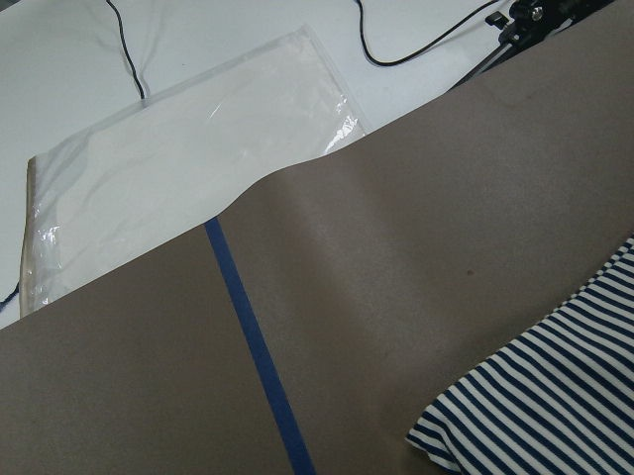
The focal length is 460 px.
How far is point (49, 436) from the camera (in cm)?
26.7
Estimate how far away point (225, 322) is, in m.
0.271
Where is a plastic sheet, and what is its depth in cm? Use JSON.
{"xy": [151, 172], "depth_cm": 48.8}
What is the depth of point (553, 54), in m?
0.297
